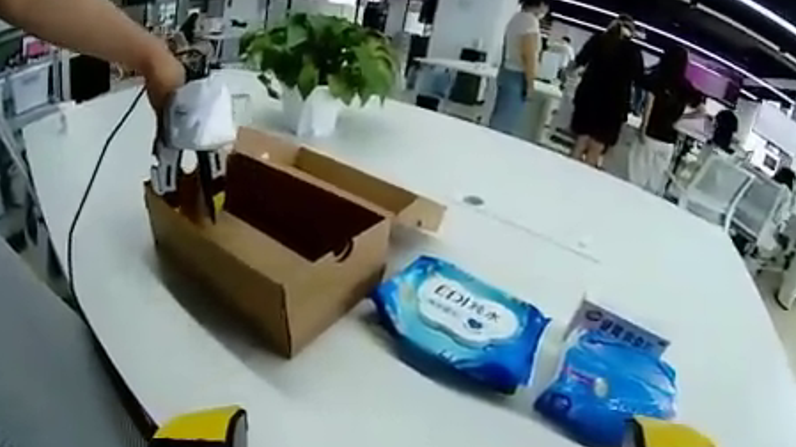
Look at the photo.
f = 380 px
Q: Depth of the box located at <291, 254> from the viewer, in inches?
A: ~17.7 in
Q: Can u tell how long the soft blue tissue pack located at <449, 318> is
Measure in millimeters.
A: ~169 mm
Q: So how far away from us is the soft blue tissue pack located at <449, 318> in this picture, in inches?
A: ~14.3 in
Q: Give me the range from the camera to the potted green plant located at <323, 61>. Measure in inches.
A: ~28.6 in
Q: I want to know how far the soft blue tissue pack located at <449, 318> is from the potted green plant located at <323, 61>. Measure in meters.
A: ~0.647 m
